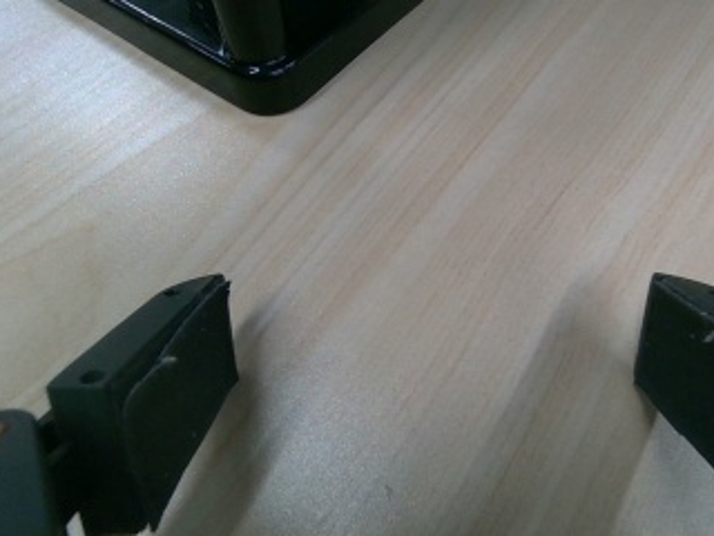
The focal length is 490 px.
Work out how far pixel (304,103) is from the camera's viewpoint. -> approximately 5.4 in
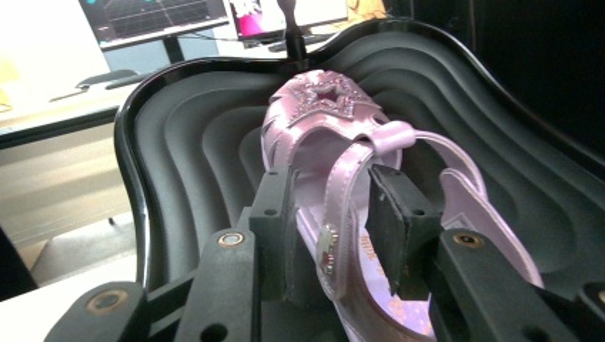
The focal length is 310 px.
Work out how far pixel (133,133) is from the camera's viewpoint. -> approximately 8.4 in
